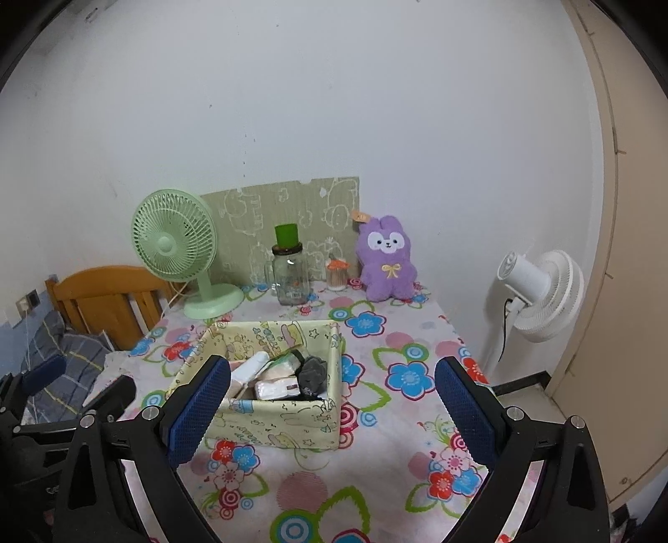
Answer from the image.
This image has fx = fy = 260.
Could you tell me the width of the purple plush bunny?
Somewhere near 0.118 m.
Check which of the green desk fan seen at (x=172, y=223) and the white fan seen at (x=548, y=287) is farther from the camera.
It's the white fan.
Tell me how far into the scene the purple plush bunny sits, measured from the camera.
Close to 0.597 m.
